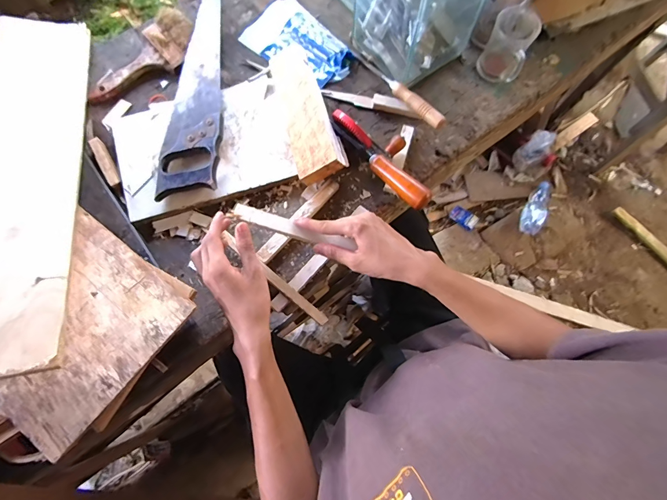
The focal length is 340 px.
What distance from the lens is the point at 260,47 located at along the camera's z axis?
0.64 meters

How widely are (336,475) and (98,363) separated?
0.29 metres

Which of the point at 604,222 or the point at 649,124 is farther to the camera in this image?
the point at 604,222

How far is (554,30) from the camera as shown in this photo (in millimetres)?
655

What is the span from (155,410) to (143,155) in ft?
2.98

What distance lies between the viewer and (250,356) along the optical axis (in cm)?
39.9

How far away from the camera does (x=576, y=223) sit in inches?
54.84

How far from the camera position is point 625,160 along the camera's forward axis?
1505 millimetres

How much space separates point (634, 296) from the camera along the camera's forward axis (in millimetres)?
1264

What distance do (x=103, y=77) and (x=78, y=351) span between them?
1.595 feet

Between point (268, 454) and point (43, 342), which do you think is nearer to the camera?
point (43, 342)

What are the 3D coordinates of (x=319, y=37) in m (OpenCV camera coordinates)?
(-0.026, -0.389, 0.622)

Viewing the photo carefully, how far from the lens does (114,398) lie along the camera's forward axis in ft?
1.20

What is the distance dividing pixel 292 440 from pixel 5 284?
1.139 ft

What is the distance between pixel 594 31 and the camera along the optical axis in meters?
0.68

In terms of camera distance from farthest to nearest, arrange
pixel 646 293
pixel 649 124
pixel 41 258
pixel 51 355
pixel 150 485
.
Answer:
pixel 646 293, pixel 649 124, pixel 150 485, pixel 41 258, pixel 51 355

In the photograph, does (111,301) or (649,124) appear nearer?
(111,301)

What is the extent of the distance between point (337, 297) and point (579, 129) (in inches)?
52.10

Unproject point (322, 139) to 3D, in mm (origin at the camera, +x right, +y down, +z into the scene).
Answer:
(-16, -164, 505)

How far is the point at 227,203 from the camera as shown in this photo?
0.55 m

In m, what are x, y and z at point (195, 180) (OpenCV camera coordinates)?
(-0.207, -0.104, 0.512)

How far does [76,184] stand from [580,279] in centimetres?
157.2

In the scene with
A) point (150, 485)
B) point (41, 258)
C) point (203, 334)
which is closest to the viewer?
point (41, 258)
